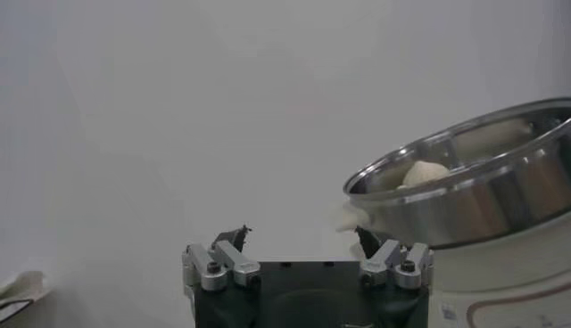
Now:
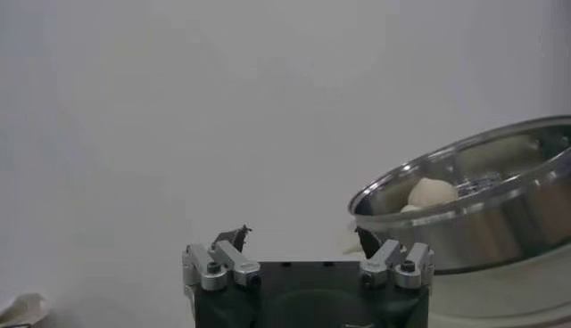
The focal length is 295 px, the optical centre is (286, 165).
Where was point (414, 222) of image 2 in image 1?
[406, 199]
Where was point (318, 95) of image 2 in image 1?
[317, 80]
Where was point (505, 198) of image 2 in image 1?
[495, 174]
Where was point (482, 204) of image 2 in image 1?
[472, 180]
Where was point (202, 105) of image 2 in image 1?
[200, 88]
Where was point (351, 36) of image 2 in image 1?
[351, 20]
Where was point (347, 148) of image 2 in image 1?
[345, 133]
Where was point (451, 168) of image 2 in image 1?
[446, 154]
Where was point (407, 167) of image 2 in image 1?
[403, 150]
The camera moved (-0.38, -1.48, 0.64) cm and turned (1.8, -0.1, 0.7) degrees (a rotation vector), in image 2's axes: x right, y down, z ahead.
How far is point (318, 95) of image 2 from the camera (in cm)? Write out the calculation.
Match in image 1: (317, 80)
Lens distortion: small
Corrected for the turn = (317, 80) rotated by (-1.8, 0.1, -0.7) degrees = (316, 90)
Shift in y = 90 - 95 = -5 px, too small to triangulate
Depth by eye ≈ 67.5 cm
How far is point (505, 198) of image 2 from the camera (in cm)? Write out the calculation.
Match in image 1: (495, 174)
Lens distortion: small
Corrected for the turn = (495, 174) rotated by (-1.8, 0.1, -0.7) degrees = (496, 181)
Shift in y = 181 - 198 = -17 px
Pixels from centre = 181 - 165 = 16 px
Depth = (focal length · move down - pixels from centre · move ahead) / shift = (295 · (-1.48) - 16 · 0.64) / (-17) = (-436.6 - 10.24) / (-17) = -446.84 / (-17) = 26.3 cm
